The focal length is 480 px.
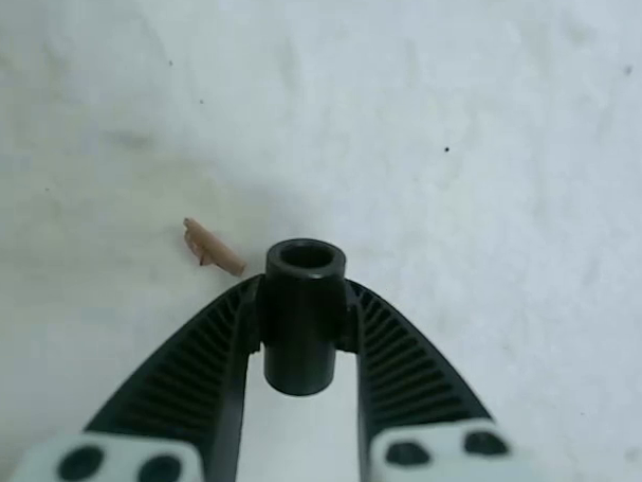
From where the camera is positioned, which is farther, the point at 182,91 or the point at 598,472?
the point at 598,472

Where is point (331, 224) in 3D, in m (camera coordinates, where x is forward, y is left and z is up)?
(0.139, -0.003, 0.005)

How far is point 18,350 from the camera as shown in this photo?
148mm

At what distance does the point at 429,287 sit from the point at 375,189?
35mm

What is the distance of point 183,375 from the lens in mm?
94

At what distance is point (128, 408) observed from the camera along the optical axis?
3.40 inches

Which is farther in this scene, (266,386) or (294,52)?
(266,386)

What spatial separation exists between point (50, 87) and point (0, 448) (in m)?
0.115

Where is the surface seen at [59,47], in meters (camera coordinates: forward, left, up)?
(0.128, 0.069, 0.051)

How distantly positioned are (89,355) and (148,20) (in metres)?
0.098

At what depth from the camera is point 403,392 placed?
90 mm

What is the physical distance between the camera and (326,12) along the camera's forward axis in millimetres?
126

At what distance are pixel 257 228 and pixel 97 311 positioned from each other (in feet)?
0.178

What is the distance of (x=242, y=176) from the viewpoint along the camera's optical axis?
0.136 metres

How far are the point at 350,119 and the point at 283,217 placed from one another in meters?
0.034

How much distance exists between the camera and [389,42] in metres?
0.128

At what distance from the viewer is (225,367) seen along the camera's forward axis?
9.6 cm

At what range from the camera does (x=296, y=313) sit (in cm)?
11.7

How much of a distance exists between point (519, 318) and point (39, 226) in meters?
0.145

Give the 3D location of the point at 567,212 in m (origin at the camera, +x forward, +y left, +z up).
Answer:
(0.139, -0.072, 0.008)
